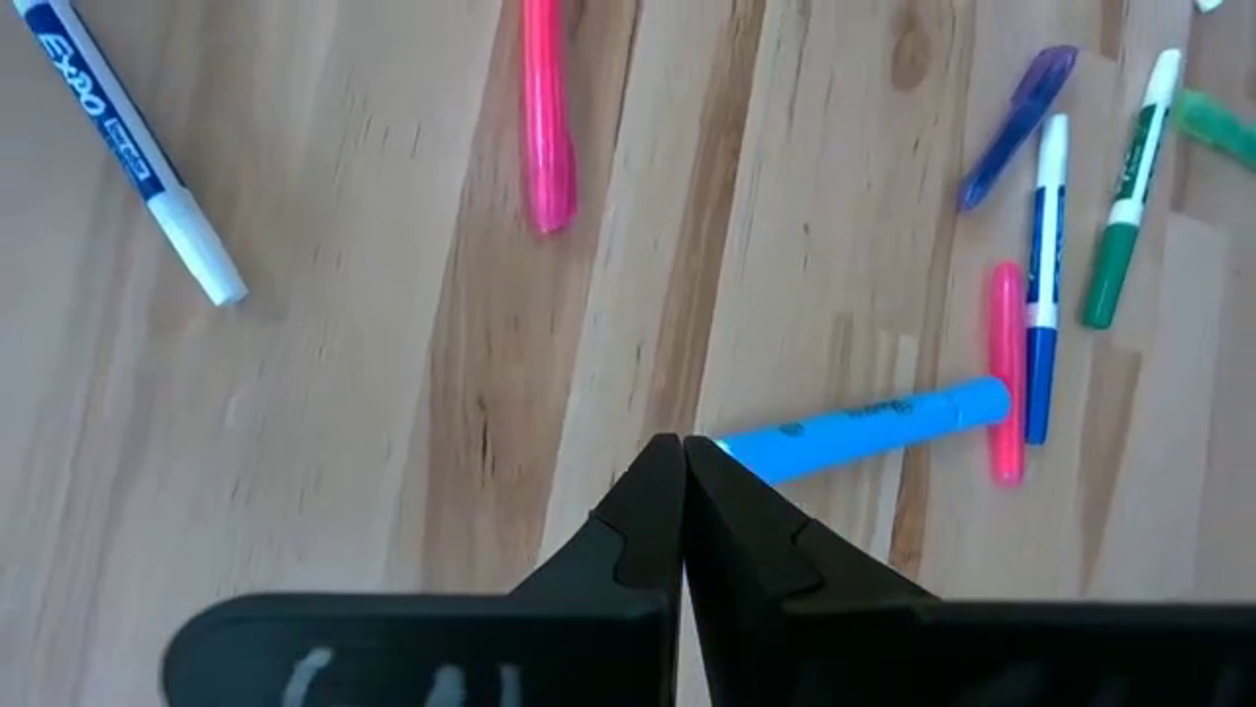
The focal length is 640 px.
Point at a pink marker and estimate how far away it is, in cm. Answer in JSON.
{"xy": [1009, 281], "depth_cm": 25.3}
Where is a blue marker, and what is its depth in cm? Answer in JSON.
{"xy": [791, 450], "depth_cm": 20.9}
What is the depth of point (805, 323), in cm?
22.7
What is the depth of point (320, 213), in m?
0.176
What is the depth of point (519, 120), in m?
0.195
